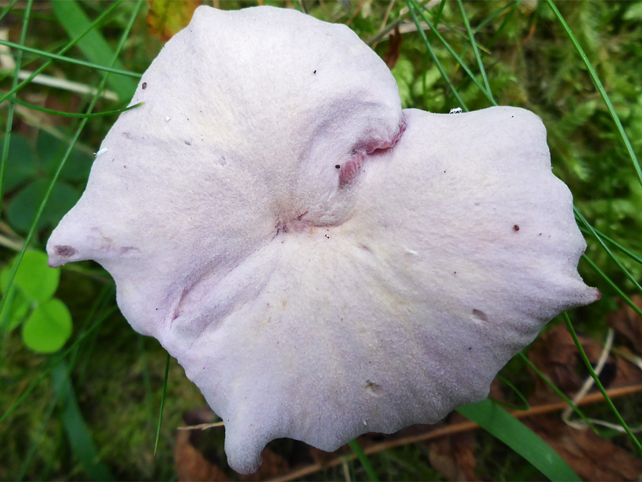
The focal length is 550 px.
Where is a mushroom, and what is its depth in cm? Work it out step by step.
Position in the image: (320, 234)
Edge pixels: (101, 149), (586, 303)
Apparent size = √((586 - 101)² + (303 - 149)²) = 509 px
Real size ≈ 7.1 cm
Depth = focal length · real size / apparent size = 550 · 7.1 / 509 = 7.7 cm
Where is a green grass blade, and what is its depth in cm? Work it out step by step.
Position in the image: (72, 114)
Edge pixels: (10, 100), (142, 104)
Apparent size = √((142 - 10)² + (104 - 100)²) = 132 px
Real size ≈ 2.1 cm
Depth = focal length · real size / apparent size = 550 · 2.1 / 132 = 8.8 cm
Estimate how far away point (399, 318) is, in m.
0.074
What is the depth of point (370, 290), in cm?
7.4
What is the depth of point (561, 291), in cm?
7.3
